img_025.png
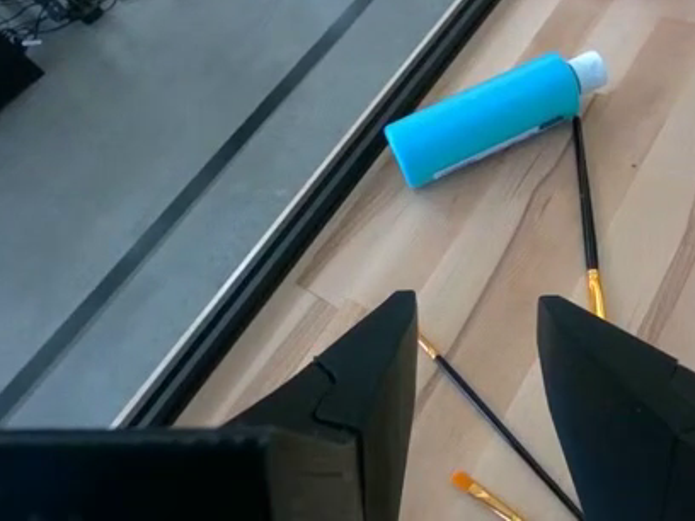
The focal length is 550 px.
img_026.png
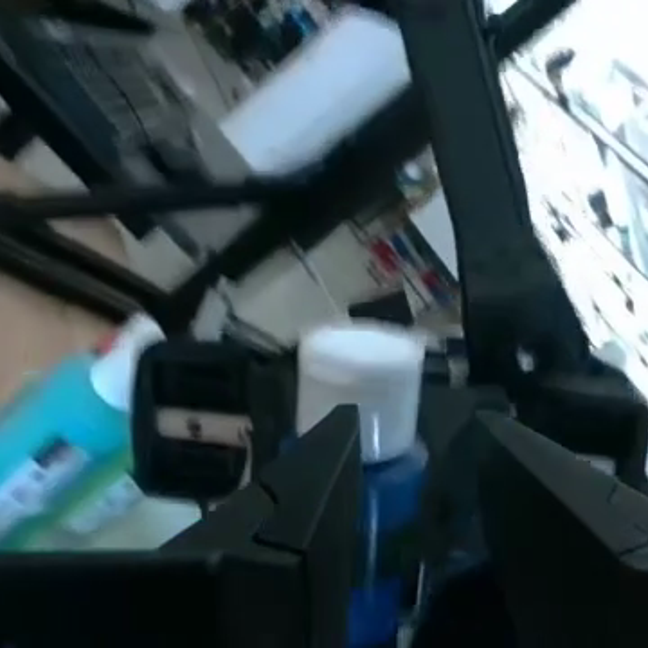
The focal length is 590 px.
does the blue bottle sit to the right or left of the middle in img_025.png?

right

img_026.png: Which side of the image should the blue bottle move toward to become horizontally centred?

right

